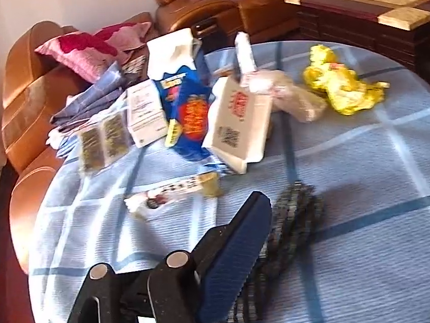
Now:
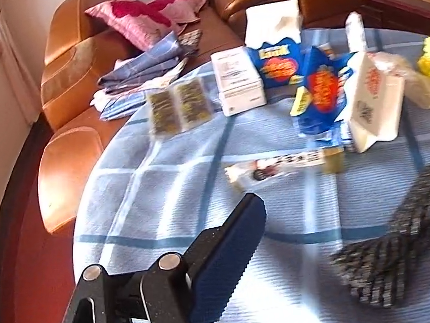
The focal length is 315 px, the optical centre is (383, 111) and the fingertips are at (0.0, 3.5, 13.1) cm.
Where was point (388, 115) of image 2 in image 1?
[255, 136]
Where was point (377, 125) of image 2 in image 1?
[244, 148]
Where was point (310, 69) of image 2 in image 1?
[180, 100]
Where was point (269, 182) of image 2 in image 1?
[164, 210]
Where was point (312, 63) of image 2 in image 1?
[182, 95]
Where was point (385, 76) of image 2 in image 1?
[253, 96]
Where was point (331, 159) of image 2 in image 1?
[207, 185]
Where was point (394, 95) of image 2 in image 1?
[261, 115]
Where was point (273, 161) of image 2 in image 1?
[159, 190]
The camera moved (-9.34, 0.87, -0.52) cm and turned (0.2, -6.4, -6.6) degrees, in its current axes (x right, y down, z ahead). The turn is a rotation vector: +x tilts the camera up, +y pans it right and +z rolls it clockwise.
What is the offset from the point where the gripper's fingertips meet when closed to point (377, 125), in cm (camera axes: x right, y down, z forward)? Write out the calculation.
In image 1: (244, 148)
Lens distortion: too large to triangulate
Depth: about 28.3 cm
Right of the camera = (x - centre x) * depth / focal length = (377 - 383) * 28.3 / 315 = -0.5 cm
Down from the camera = (y - centre y) * depth / focal length = (125 - 111) * 28.3 / 315 = 1.3 cm
From the fingertips = (right, down, depth) - fingertips = (-0.5, 1.3, 28.3) - (0.0, 3.5, 13.1) = (-0.5, -2.2, 15.2) cm
Would closing now pinch that exact spot? no
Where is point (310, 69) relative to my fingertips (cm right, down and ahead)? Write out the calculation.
In image 1: (180, 100)
Lens distortion: too large to triangulate
Depth: about 27.6 cm
Right of the camera: about -6.6 cm
Down from the camera: about -3.8 cm
From the fingertips = (right, down, depth) - fingertips = (-6.6, -3.8, 27.6) - (0.0, 3.5, 13.1) = (-6.6, -7.3, 14.5) cm
Would closing now pinch that exact spot? no
